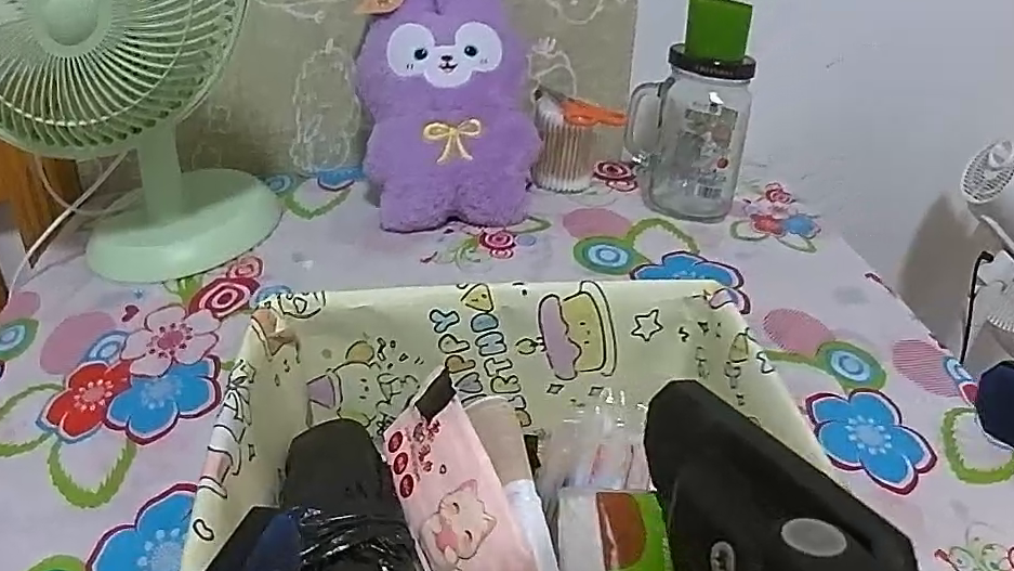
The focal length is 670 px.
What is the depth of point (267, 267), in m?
0.461
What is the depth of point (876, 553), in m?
0.061
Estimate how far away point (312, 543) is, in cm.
20.0
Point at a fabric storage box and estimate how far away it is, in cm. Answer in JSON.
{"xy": [319, 357], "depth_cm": 26.6}
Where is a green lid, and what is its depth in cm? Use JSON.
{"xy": [716, 35], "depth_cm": 46.8}
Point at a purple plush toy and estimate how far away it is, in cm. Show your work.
Pixel: (451, 146)
Edge pixels: (368, 109), (524, 94)
Span in the image = √((524 − 368)² + (109 − 94)²) = 157 px
Physical span ≈ 12.4 cm
Distance from the camera = focal length × physical span / span in the image = 670 × 12.4 / 157 = 52.9 cm
